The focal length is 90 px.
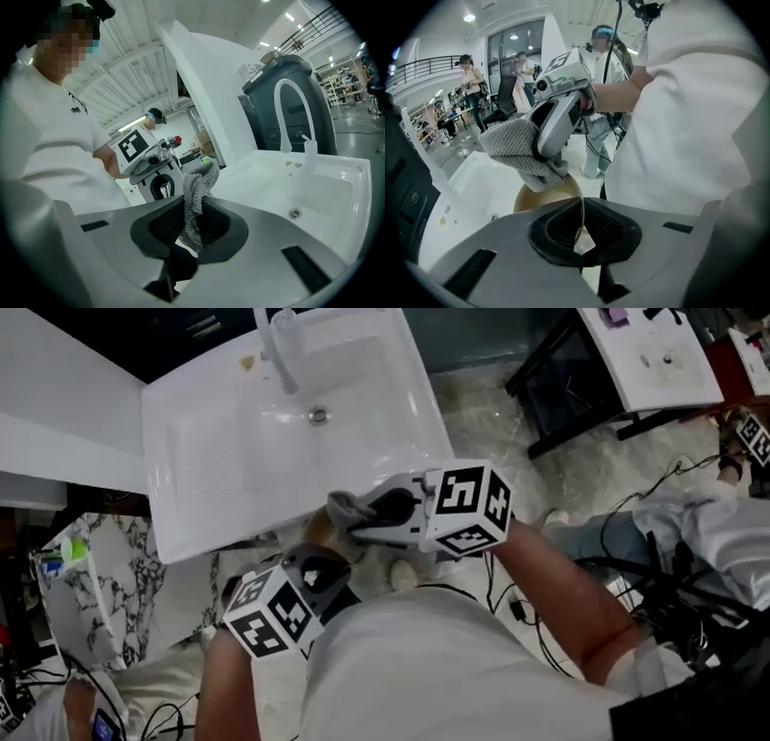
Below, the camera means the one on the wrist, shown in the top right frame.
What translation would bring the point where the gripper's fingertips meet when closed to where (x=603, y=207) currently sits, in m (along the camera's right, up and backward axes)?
(0.015, 0.001, 0.031)

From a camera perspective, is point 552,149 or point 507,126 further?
point 552,149

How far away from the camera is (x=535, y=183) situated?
8.3cm

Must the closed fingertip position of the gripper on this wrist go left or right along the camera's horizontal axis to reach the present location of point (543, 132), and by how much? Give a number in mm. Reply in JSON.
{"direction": "left", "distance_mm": 43}

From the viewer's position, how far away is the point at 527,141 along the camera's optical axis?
0.074 m

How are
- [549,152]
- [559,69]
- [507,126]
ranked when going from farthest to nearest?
[559,69], [549,152], [507,126]

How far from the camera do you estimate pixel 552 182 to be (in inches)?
3.78

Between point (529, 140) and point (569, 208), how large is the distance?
0.076m

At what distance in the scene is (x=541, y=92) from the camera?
0.433 feet

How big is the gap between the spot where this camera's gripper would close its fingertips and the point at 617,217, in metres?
0.057

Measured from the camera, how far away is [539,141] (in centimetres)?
8.1

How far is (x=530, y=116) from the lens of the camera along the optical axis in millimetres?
123

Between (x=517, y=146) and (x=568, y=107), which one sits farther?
(x=568, y=107)

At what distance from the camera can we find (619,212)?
6.4 cm

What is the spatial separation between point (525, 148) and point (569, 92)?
10.0cm

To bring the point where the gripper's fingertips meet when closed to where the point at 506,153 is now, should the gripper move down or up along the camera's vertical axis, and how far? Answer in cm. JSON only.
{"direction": "up", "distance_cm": 5.3}

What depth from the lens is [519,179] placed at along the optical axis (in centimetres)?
35.9

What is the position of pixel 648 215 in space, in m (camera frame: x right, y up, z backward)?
(0.051, -0.046, -0.049)

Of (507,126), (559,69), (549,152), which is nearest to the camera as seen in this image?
(507,126)

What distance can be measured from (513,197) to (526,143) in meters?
0.471

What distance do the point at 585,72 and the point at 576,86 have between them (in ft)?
0.087

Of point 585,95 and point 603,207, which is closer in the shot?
point 603,207

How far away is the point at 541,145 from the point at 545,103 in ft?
0.292

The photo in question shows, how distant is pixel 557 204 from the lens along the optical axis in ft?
0.277

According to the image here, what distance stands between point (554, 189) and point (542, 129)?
0.094 meters

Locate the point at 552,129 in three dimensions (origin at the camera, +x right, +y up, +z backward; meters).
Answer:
(-0.027, 0.022, -0.083)

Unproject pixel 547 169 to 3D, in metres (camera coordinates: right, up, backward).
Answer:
(-0.033, -0.017, -0.087)
